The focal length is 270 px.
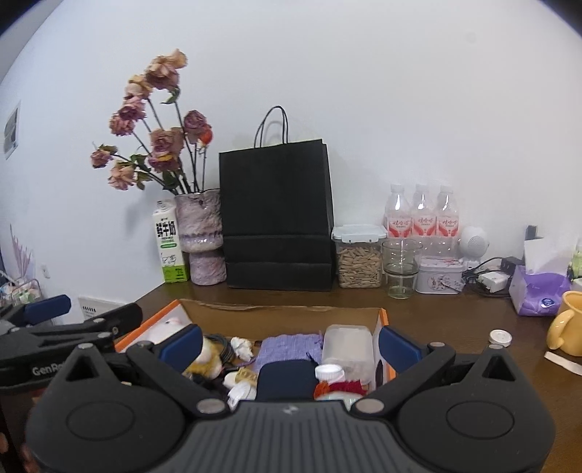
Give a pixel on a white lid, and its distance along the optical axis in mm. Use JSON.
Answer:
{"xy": [500, 337], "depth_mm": 324}

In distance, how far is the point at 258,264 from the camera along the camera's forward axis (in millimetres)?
622

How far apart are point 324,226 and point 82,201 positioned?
1012 mm

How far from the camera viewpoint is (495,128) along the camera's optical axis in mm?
479

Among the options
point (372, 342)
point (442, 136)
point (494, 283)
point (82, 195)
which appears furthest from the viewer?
point (82, 195)

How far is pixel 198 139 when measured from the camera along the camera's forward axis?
513 mm

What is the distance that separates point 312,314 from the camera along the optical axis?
14.81 inches

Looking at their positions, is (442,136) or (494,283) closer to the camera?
(494,283)

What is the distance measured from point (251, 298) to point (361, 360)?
34.1 cm

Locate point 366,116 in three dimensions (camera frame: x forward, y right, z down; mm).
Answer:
(564, 180, -352)

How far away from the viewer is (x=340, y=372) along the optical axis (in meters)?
0.279

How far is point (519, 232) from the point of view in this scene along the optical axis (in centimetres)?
53.9

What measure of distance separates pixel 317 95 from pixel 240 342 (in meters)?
0.580

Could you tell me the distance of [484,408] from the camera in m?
0.046

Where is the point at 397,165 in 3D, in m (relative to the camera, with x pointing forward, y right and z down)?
(0.585, 0.253, -0.234)

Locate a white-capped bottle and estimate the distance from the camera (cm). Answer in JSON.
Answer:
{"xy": [329, 373], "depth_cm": 27.7}

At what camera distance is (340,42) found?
509mm

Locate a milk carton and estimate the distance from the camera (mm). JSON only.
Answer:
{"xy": [169, 247], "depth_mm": 693}

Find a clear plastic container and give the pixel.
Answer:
(347, 346)

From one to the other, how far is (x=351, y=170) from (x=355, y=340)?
0.434 metres

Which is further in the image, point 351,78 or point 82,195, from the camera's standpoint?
point 82,195

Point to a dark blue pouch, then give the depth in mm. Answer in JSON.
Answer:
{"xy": [287, 380], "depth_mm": 281}

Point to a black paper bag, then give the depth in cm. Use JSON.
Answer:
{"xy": [276, 218], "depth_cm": 58.4}
